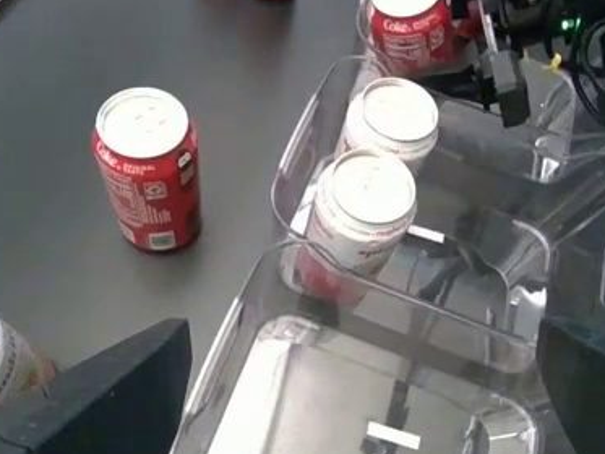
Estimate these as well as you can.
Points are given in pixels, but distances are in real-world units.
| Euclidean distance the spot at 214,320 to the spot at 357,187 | 16 cm |
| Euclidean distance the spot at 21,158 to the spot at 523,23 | 41 cm |
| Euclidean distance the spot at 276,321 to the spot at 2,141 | 28 cm |
